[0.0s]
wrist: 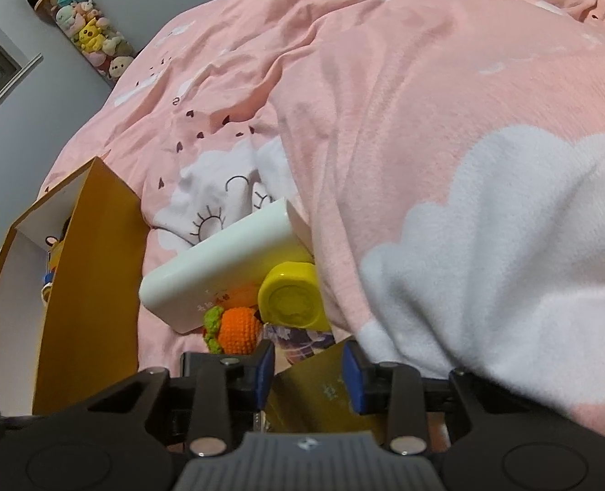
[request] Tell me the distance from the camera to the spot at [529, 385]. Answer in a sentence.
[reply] Its depth is about 7.2 centimetres.
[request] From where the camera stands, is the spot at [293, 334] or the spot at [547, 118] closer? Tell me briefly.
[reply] The spot at [547, 118].
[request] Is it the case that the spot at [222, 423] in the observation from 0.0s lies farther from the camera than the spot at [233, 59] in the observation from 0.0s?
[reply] no
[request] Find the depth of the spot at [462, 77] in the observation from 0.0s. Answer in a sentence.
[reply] It's 12.4 centimetres away.
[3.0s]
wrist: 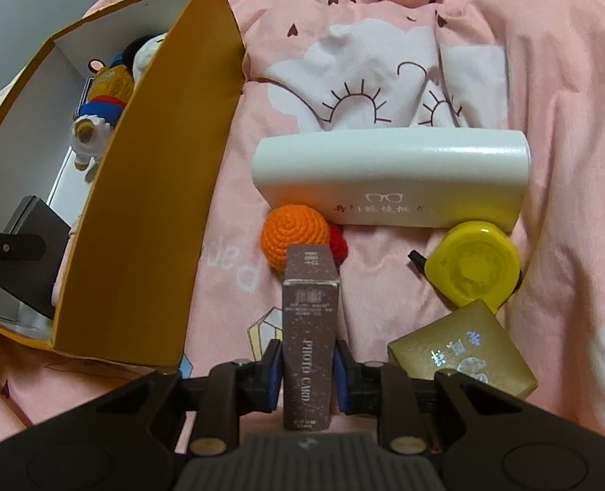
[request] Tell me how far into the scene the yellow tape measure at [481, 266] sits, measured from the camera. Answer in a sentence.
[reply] That's 16.9 centimetres.
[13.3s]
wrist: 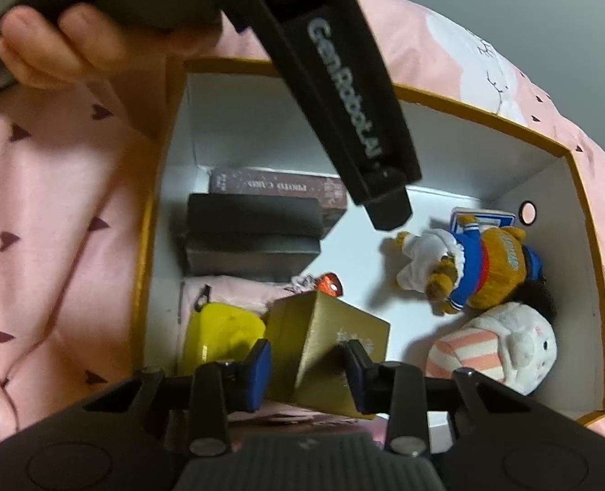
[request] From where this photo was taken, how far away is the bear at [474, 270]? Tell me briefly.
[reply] Close to 23.0 centimetres.
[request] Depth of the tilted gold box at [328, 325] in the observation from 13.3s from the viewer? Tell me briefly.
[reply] About 16.0 centimetres from the camera.
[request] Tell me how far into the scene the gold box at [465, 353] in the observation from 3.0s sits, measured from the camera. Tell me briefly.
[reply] Roughly 14.2 centimetres from the viewpoint.
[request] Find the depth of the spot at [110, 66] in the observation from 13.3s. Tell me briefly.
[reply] Estimated at 9.2 centimetres.
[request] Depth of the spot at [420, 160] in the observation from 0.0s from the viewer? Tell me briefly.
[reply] Close to 12.2 centimetres.
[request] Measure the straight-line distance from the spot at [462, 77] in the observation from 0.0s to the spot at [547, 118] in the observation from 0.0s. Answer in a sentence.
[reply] I get 5.0 centimetres.
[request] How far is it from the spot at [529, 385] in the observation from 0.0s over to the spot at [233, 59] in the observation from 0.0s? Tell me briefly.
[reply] Best guess: 51.3 centimetres.
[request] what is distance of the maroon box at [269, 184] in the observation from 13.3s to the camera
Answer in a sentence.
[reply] It's about 20.3 centimetres away.
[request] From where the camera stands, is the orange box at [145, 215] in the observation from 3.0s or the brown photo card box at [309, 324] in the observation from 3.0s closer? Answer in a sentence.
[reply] Pretty sure it's the brown photo card box.
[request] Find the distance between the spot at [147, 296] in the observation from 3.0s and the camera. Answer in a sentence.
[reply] I'd say 17.7 centimetres.
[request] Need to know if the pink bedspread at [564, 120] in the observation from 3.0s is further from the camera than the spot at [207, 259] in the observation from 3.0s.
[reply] no
